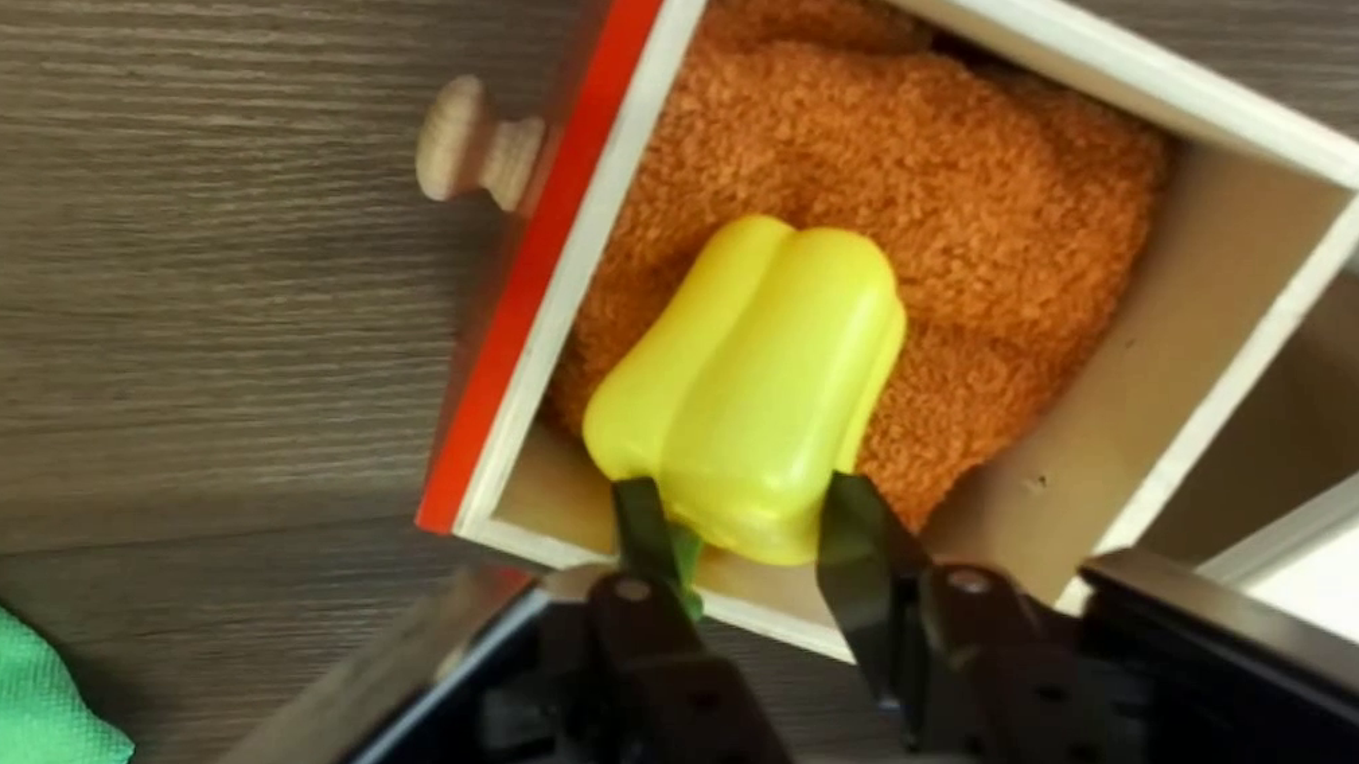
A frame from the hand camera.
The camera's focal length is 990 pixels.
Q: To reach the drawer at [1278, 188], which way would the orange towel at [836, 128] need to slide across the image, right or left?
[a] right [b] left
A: a
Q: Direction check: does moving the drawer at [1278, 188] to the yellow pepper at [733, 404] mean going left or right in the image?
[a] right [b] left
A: b
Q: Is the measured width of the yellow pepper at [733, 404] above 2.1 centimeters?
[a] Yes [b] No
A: a
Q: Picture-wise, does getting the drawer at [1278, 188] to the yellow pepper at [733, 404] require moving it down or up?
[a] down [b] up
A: a
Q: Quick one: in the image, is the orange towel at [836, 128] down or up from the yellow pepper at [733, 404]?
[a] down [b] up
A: b
